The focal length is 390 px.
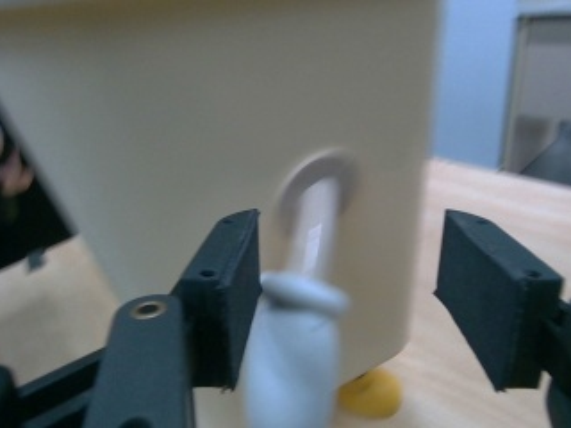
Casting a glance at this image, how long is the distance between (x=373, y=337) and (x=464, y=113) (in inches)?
63.07

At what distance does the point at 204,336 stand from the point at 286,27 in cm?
7.5

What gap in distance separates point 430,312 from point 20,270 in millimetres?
503

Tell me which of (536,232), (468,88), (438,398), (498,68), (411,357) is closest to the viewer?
(438,398)

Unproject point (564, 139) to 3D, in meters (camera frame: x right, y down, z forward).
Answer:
(1.401, -0.372, 1.823)

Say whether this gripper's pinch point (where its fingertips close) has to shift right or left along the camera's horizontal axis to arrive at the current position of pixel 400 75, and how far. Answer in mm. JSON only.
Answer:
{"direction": "right", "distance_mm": 20}

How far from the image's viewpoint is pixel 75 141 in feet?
0.330

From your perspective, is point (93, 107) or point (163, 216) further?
point (163, 216)

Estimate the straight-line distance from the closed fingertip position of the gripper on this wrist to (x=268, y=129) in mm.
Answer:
40

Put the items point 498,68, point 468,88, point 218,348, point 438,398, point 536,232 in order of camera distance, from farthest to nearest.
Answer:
1. point 468,88
2. point 498,68
3. point 536,232
4. point 438,398
5. point 218,348

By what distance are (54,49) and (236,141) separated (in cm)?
4.6

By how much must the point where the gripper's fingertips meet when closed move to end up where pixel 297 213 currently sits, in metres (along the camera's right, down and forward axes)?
(-0.014, -0.009, 0.021)

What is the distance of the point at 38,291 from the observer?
475 mm

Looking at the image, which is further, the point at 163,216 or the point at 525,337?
the point at 163,216

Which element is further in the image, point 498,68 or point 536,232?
point 498,68

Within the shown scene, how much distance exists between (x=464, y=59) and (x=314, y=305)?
163.9cm

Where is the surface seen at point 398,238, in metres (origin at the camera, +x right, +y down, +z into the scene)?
(0.055, 0.012, 0.182)

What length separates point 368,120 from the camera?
130 mm

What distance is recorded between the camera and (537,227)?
413 mm

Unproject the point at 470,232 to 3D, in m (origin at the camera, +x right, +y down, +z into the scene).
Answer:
(0.045, 0.005, 0.090)

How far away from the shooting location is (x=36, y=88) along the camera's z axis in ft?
0.316

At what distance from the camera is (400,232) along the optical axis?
0.595ft

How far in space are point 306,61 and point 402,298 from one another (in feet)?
0.482

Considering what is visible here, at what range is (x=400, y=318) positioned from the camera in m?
0.215

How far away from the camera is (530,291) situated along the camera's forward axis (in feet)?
0.226

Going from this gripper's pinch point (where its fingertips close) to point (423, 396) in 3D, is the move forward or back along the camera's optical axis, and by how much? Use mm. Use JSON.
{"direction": "forward", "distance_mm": 163}

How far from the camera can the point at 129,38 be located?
0.289 feet
